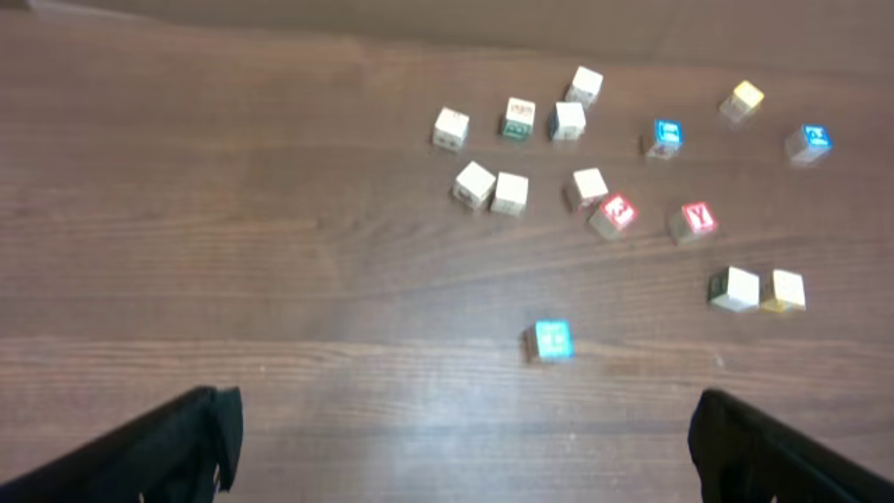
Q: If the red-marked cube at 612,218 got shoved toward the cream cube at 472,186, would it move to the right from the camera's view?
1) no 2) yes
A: 1
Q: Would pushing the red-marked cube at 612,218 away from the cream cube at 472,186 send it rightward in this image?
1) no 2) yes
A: 2
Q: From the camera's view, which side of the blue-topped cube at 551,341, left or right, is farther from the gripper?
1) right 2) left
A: 1
